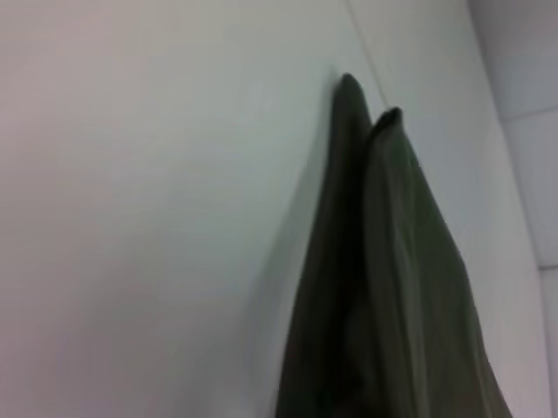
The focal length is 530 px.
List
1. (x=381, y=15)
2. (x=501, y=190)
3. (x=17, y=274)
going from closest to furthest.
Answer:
(x=17, y=274), (x=381, y=15), (x=501, y=190)

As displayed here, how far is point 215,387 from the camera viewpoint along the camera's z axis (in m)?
0.157

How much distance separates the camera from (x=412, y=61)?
18.08 inches

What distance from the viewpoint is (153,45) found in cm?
16.1

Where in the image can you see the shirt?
[384, 288]

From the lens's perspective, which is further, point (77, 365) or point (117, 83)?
point (117, 83)

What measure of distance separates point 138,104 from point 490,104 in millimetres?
855

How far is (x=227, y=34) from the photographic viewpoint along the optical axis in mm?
200

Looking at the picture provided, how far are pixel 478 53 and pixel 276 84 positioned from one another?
2.432ft

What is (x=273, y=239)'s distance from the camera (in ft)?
0.662

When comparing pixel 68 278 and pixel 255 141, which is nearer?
pixel 68 278

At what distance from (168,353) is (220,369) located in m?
0.023

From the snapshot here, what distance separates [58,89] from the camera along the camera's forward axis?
0.127 meters

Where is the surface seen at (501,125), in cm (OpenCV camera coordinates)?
(40.9, -15.5, 95.8)

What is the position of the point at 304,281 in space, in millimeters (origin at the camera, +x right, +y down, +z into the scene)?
(13, 28, 217)

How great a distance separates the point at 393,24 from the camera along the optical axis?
423 mm

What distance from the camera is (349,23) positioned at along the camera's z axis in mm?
327

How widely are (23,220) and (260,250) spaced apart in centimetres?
9.3
